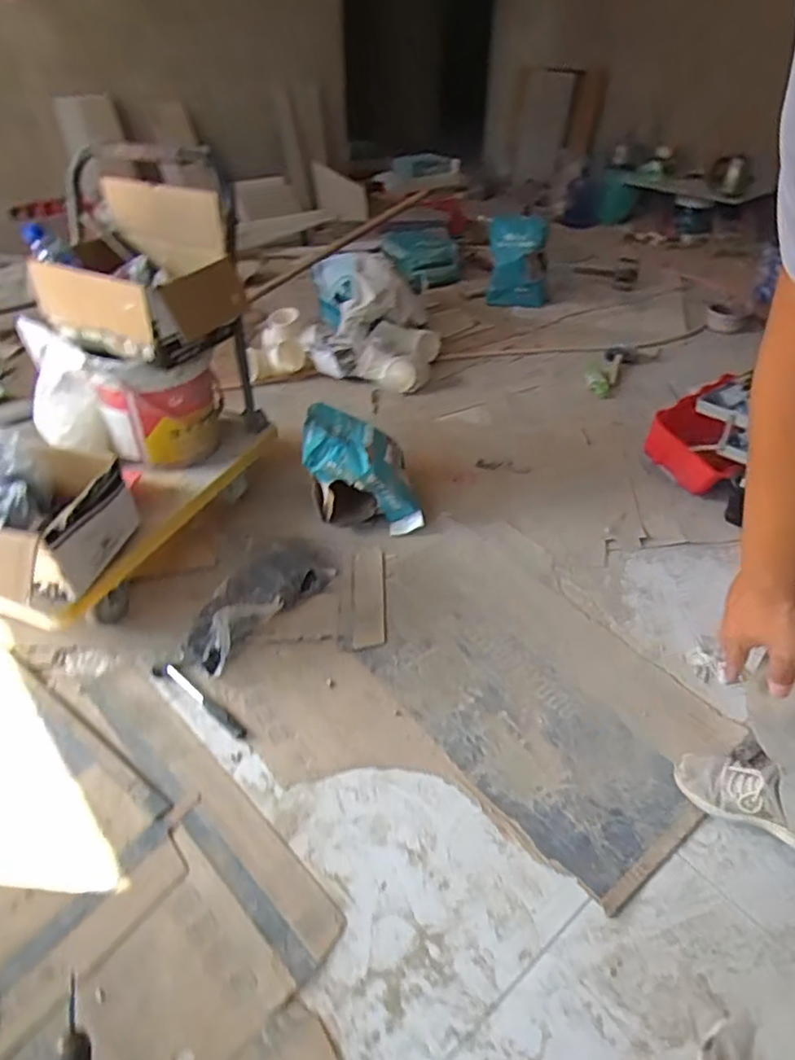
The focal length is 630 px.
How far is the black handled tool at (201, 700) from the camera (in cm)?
131.1
